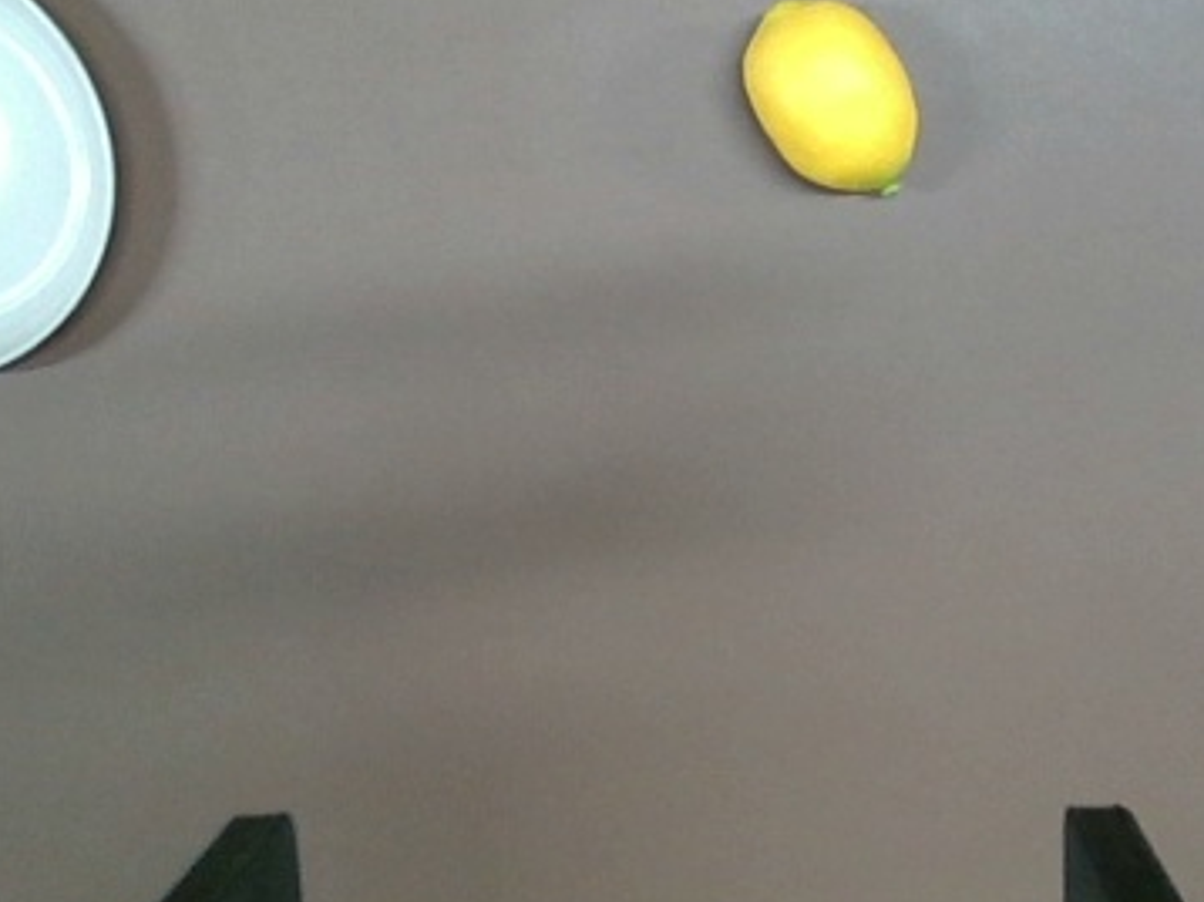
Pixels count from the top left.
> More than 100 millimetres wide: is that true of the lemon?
nope
